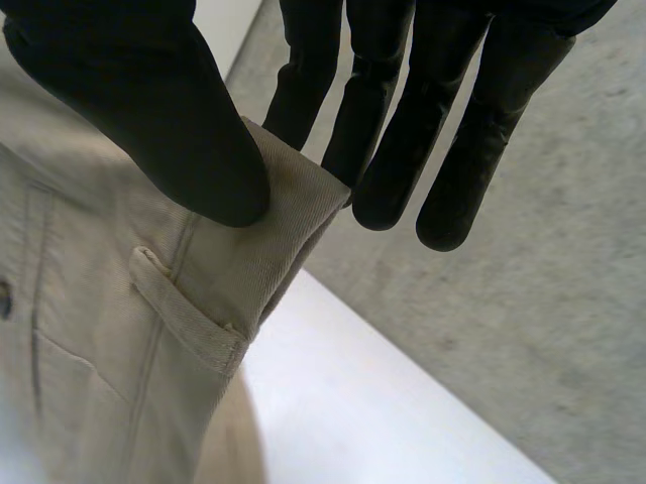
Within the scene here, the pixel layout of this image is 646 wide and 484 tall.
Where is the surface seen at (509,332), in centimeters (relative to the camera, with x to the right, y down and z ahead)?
(33.5, 16.5, 69.8)

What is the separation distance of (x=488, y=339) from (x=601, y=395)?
18.5 centimetres

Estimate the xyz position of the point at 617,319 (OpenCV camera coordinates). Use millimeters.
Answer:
(472, 128, 623)

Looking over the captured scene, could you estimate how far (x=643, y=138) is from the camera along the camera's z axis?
0.60 meters

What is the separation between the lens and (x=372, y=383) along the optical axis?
645 mm

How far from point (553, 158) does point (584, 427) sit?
44.6cm

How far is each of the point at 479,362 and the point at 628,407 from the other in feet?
0.73

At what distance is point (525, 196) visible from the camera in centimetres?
68.4

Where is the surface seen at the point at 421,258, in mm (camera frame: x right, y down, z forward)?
(198, 39, 773)

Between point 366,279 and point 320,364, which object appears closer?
point 320,364

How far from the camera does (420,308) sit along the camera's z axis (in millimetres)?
775

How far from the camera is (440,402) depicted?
69.7 centimetres

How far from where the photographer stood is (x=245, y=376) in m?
0.50

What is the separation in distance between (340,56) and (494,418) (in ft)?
2.54

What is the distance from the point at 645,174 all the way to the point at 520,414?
442mm

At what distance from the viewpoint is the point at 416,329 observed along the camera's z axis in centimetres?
77.9

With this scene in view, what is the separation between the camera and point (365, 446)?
533 millimetres

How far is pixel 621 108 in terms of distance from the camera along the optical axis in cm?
61.6

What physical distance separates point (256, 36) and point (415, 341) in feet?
2.60

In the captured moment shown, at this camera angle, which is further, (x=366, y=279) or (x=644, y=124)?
(x=366, y=279)
